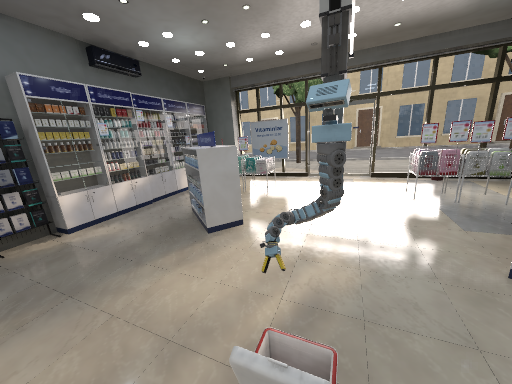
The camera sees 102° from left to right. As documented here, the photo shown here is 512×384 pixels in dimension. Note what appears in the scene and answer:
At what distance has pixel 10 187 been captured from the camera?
2.75 metres

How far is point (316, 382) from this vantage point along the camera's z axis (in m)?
0.65

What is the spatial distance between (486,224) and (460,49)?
13.247 feet

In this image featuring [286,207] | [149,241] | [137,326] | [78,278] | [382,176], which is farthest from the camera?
[382,176]

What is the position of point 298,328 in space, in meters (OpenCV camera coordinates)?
(0.292, 0.937, 1.425)

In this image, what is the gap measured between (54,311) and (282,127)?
19.575ft

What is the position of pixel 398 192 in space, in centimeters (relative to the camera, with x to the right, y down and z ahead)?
(290.7, 1.0, 423.4)

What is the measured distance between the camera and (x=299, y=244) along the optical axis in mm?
2508

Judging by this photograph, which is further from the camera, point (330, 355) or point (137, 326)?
point (137, 326)

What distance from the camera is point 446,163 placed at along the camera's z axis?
135.28 inches

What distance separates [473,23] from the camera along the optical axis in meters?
3.99

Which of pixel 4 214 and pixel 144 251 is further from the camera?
pixel 4 214

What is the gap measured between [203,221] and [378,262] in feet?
7.49

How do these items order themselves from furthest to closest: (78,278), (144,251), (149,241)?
(149,241), (144,251), (78,278)

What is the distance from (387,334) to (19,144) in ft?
15.68

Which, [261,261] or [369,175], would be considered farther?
[369,175]

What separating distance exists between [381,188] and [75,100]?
594.1 cm

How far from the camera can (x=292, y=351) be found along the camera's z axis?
1072mm

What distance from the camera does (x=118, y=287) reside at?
6.455 feet

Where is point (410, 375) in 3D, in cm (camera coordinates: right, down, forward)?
(82.8, 98.3, 111.2)

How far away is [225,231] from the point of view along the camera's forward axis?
9.845 ft

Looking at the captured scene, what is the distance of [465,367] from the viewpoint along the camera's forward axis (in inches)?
44.51

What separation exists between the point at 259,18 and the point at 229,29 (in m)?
0.58
